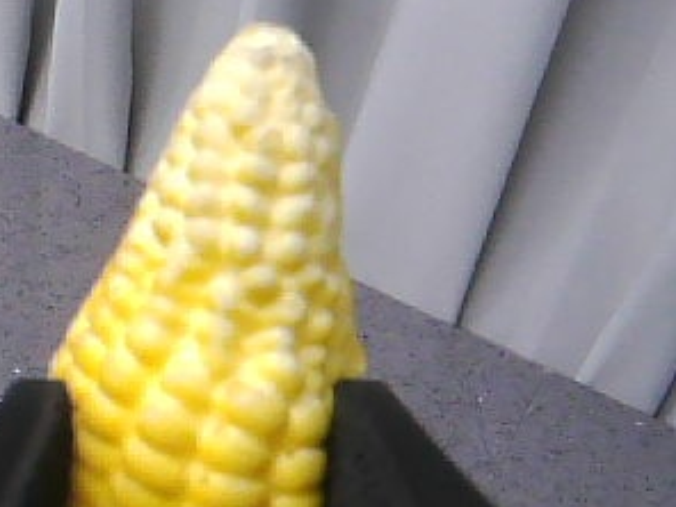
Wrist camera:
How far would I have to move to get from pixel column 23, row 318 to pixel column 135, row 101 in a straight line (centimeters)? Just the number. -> 19.3
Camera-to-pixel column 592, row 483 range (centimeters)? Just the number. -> 61.9
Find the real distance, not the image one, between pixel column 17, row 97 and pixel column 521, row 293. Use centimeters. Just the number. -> 36.6
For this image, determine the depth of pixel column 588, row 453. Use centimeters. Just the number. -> 63.2
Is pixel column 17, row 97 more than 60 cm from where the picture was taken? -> yep
